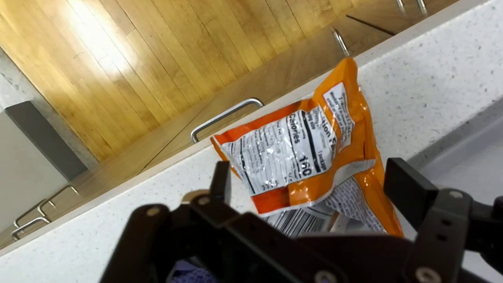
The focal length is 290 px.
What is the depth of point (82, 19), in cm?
111.2
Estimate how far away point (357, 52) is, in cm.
37.2
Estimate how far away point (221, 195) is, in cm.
11.8
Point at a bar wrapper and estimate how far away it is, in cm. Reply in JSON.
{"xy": [303, 155], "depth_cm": 16.8}
